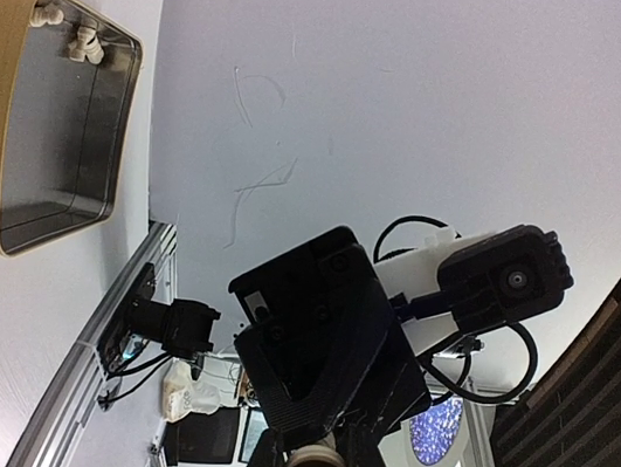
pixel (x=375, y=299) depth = 0.15 meters.
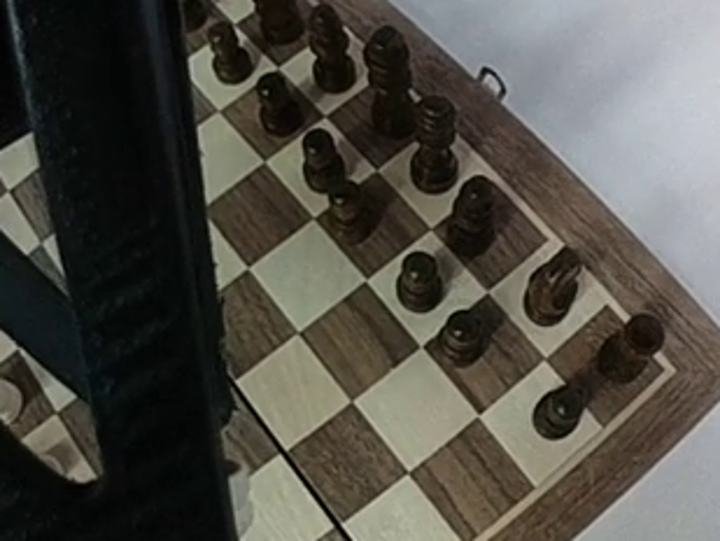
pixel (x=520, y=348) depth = 0.27 meters.
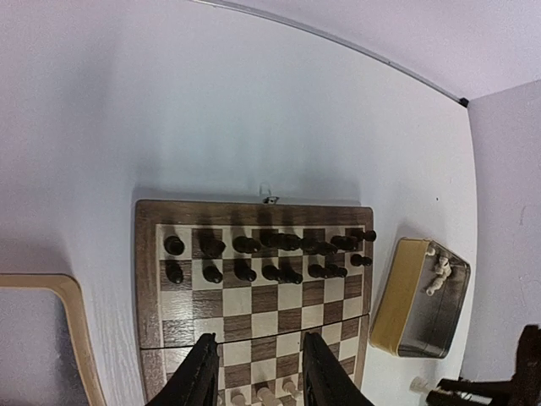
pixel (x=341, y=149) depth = 0.38 meters.
